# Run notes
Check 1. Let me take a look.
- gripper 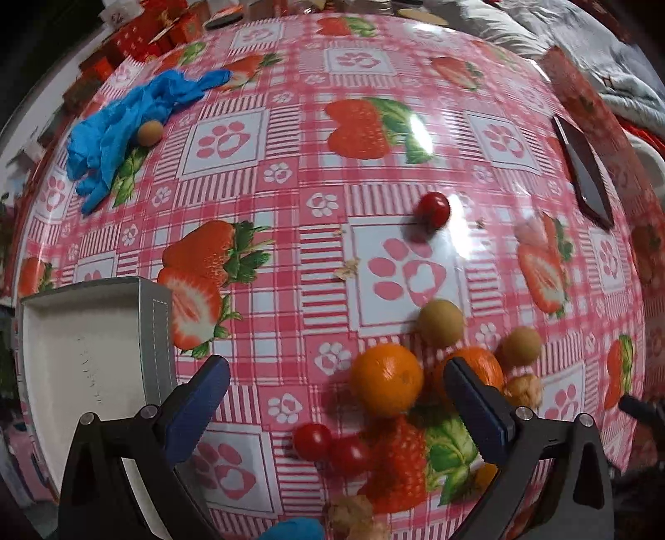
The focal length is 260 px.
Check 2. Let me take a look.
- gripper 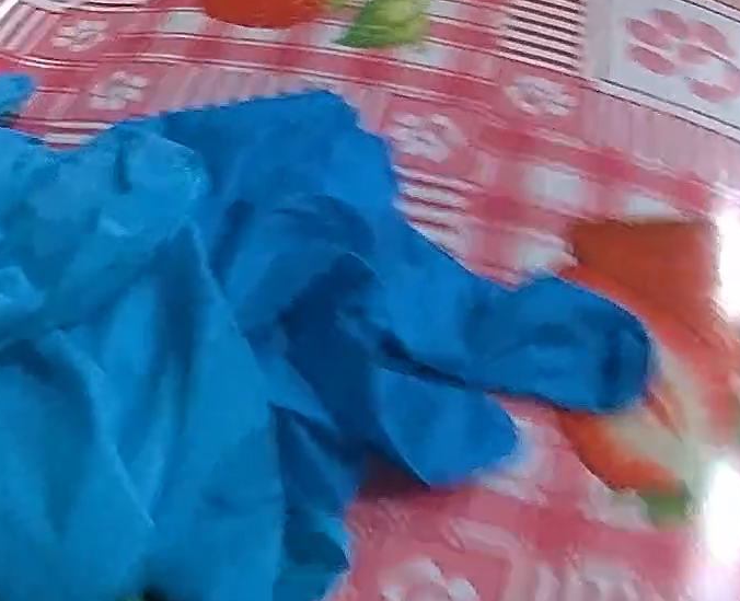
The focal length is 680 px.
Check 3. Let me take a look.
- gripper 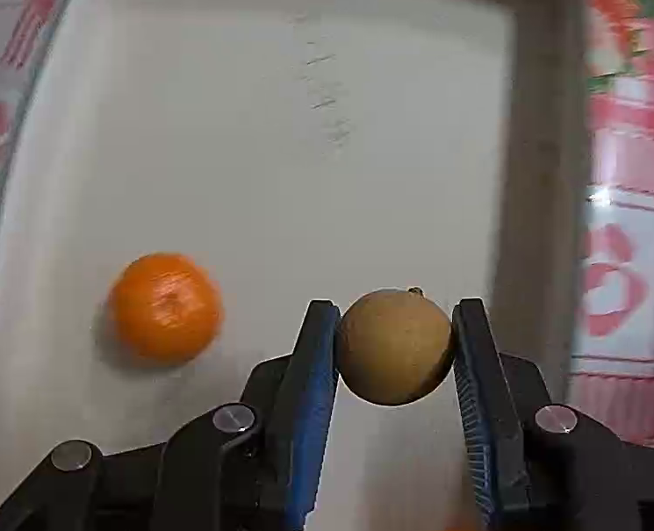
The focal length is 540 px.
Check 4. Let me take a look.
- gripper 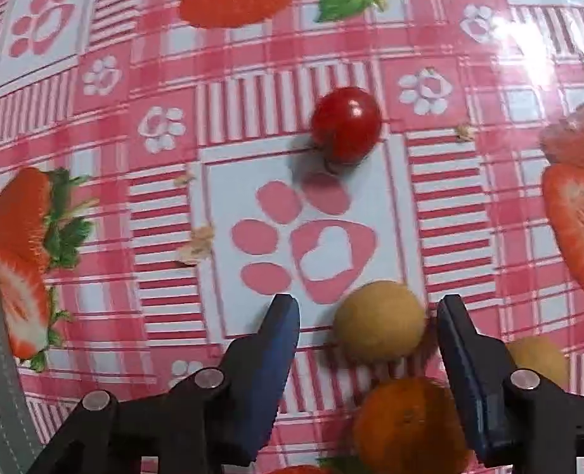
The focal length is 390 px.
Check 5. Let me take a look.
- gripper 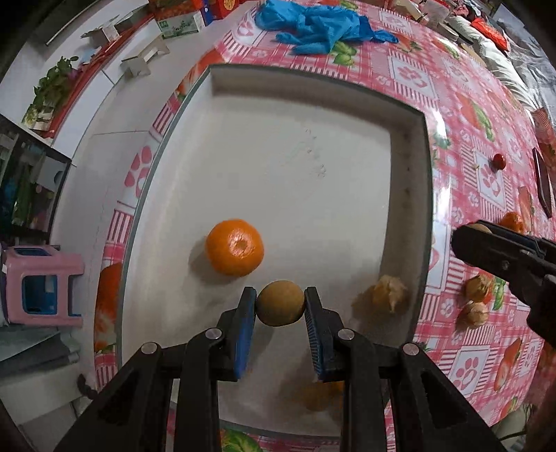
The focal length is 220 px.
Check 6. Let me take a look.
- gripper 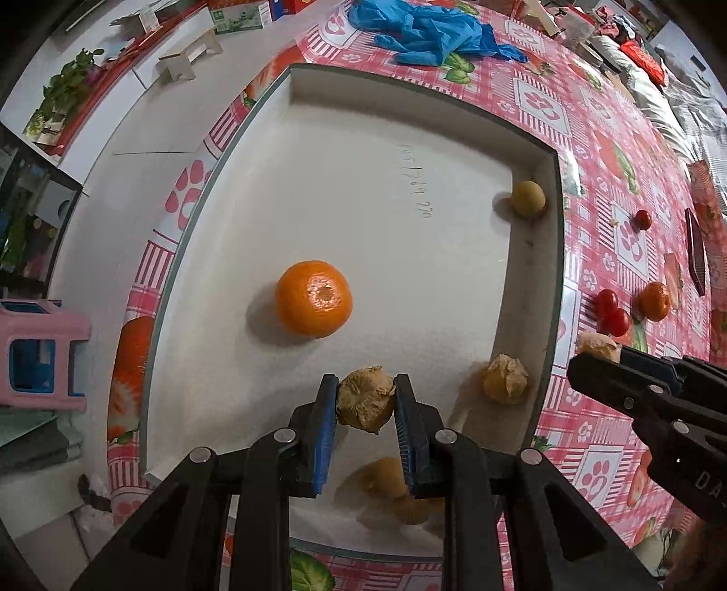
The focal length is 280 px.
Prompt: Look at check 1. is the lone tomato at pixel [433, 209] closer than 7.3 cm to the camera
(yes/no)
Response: no

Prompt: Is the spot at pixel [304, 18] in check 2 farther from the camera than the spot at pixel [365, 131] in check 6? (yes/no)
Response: yes

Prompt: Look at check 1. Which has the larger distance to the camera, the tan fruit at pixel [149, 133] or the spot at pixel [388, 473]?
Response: tan fruit at pixel [149, 133]

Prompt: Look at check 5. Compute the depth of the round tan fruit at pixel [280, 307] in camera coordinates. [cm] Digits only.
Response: 10.3

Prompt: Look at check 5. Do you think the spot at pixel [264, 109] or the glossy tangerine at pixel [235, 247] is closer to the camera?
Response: glossy tangerine at pixel [235, 247]

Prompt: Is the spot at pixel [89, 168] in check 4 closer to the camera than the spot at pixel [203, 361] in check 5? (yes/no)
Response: no

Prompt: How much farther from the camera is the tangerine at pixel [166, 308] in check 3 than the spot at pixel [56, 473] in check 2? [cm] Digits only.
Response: 6.4

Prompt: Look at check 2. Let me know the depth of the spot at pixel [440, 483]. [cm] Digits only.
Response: 13.2

